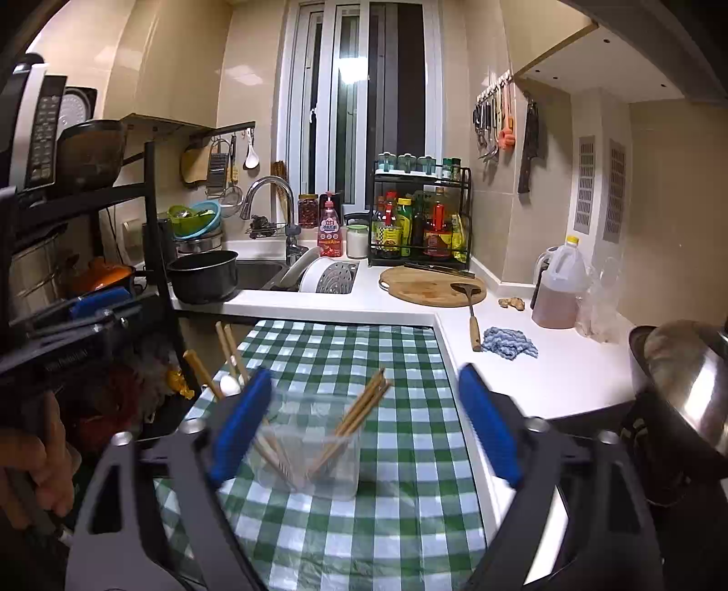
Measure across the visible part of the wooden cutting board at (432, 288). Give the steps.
Physical size: about 33.7 cm
Endpoints: (379, 280), (484, 297)
Apparent size = sqrt((484 - 379)^2 + (297 - 280)^2) = 106 px
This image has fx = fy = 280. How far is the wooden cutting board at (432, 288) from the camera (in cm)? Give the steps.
Depth = focal length * physical size / apparent size = 280 * 33.7 / 106 = 89.0 cm
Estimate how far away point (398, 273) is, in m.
0.950
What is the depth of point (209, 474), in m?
0.061
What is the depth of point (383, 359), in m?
0.608
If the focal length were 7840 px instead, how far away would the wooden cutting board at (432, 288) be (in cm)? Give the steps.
Depth = focal length * physical size / apparent size = 7840 * 33.7 / 106 = 2492.5 cm
